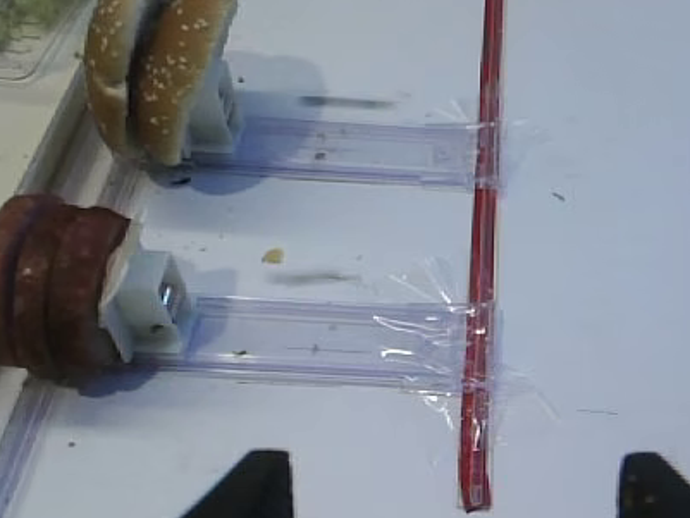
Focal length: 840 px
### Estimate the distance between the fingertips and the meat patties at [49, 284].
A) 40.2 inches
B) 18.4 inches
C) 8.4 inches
C

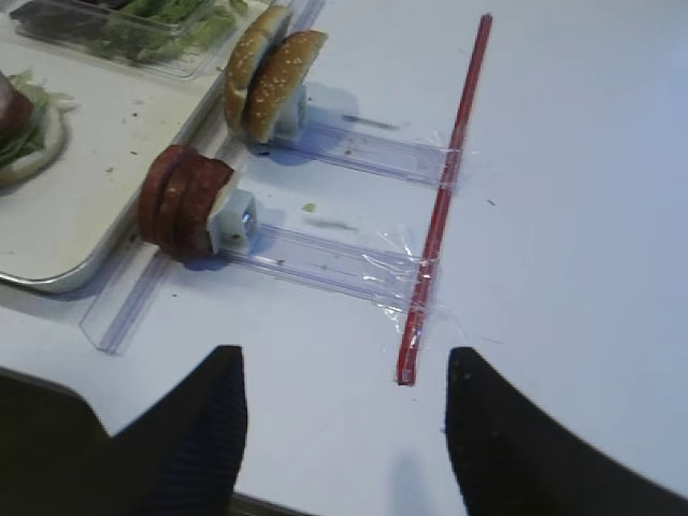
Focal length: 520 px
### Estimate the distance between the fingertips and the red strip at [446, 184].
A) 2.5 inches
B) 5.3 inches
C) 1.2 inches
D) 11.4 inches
D

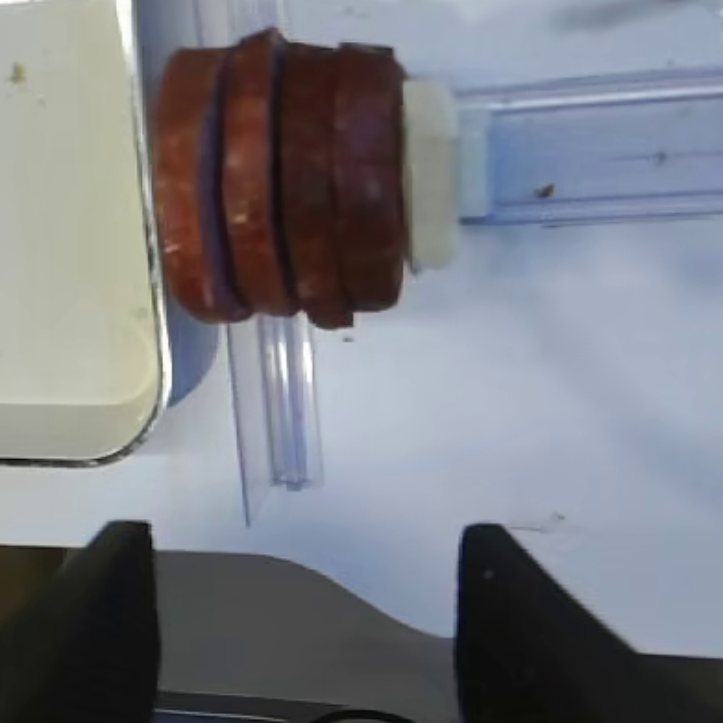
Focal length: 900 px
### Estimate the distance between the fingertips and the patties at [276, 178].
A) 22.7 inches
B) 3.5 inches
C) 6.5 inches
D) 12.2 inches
B

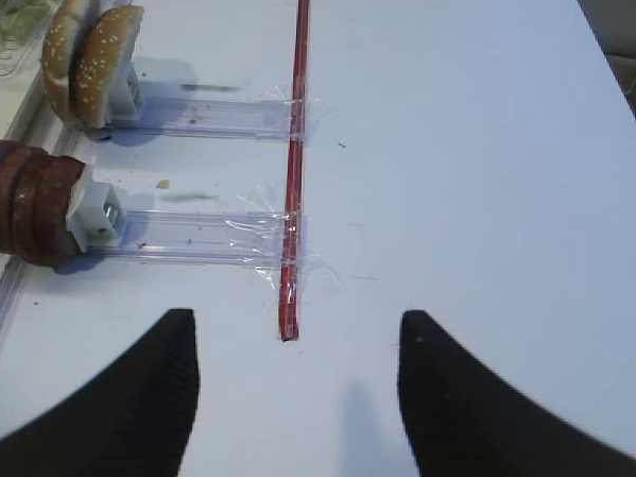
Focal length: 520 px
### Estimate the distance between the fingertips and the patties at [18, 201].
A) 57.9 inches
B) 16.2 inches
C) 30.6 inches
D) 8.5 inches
D

